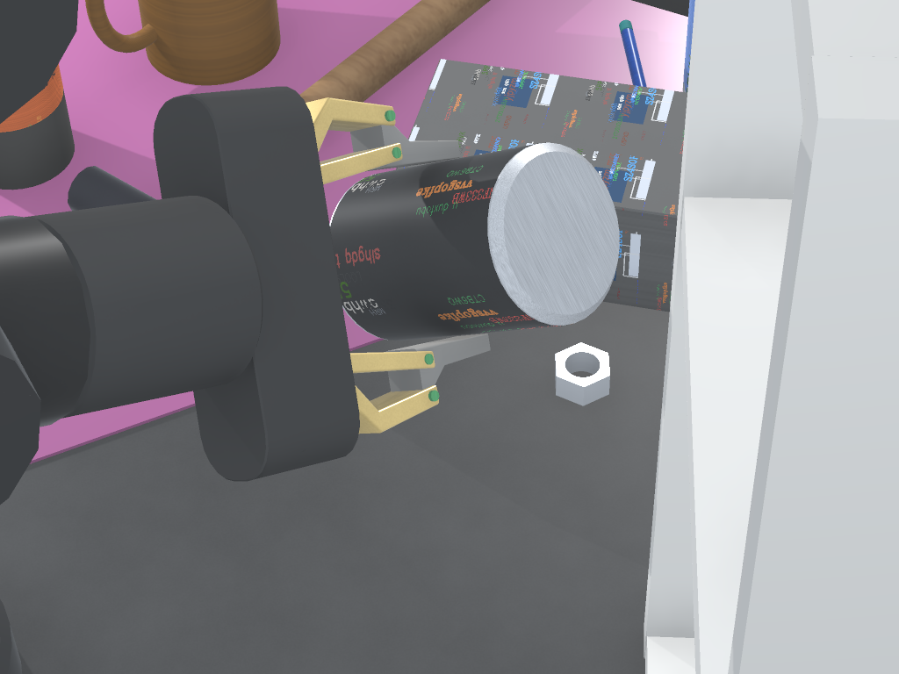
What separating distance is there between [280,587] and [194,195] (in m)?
0.216

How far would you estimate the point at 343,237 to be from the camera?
2.826 ft

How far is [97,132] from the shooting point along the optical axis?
1.119 metres

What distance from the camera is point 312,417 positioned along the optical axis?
76.7cm

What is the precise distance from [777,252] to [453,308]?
19.8 centimetres

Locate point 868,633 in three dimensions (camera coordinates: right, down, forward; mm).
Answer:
(86, 61, 417)

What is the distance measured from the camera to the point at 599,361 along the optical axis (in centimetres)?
97.5

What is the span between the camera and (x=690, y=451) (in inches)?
24.15

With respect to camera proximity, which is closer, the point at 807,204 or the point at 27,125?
the point at 807,204

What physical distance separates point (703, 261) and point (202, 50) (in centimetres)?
53.5

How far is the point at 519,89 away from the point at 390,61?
0.117m

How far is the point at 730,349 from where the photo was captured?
0.631 meters

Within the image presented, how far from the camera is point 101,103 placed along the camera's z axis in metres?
1.137

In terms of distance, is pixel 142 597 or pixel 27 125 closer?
pixel 142 597

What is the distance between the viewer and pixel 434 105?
1.027 meters

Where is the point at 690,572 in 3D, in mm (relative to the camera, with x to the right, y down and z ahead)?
(98, 96, 826)
